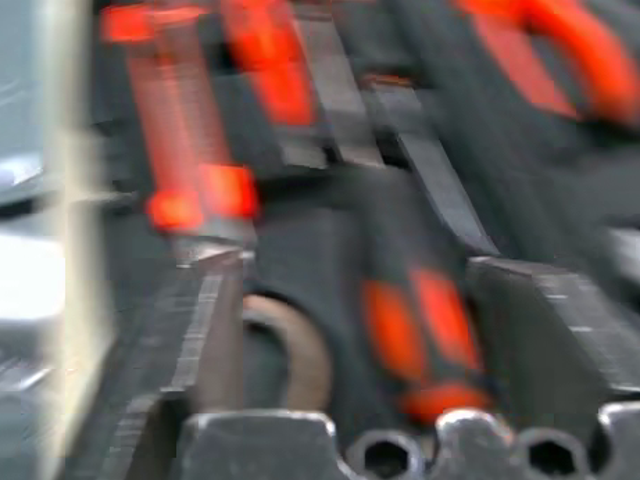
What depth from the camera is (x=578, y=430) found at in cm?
6.9

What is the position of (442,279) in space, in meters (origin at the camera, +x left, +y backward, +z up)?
(-0.040, -0.180, -0.013)

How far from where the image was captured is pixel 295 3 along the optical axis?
0.247 meters

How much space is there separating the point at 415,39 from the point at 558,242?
10.3cm

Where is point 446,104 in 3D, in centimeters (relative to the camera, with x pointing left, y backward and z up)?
(-4.8, -21.1, 5.2)

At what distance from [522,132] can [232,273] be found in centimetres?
14.7

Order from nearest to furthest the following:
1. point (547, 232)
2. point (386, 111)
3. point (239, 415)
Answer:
point (239, 415) → point (547, 232) → point (386, 111)

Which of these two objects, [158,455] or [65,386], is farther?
[65,386]

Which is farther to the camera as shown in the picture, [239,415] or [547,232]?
[547,232]

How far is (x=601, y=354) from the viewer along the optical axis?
0.065m

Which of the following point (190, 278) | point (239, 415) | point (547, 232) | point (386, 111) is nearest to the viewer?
point (239, 415)

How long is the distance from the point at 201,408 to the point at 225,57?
199mm

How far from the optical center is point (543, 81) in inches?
8.62

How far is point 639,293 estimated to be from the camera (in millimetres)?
177

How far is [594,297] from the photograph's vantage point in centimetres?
7.5

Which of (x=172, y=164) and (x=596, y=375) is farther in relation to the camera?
(x=172, y=164)

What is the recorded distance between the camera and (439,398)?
6.23 inches

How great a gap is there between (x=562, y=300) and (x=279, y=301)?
115 mm

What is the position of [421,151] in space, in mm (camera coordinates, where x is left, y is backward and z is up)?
(-38, -206, 33)

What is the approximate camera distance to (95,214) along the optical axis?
0.626 feet

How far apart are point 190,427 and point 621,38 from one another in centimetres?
23.7

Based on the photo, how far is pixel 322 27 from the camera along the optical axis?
238 mm

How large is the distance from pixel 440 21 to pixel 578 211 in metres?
0.100
